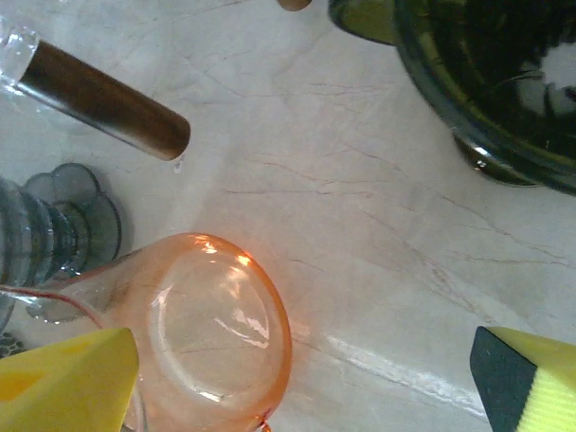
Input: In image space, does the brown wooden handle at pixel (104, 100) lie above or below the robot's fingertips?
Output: above
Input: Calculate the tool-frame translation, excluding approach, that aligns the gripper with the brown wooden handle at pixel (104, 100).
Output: 75 mm to the left; 47 mm up
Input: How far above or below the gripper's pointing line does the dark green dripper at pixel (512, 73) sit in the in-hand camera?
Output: 56 mm up
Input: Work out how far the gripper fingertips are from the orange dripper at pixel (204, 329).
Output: about 124 mm
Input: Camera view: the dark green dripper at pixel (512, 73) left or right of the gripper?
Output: right
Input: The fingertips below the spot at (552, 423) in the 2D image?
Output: no
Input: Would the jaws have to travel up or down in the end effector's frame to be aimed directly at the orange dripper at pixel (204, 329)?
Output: down
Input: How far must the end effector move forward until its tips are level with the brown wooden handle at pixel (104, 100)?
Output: about 73 mm
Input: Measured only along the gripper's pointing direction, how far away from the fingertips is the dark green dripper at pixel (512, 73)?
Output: about 75 mm
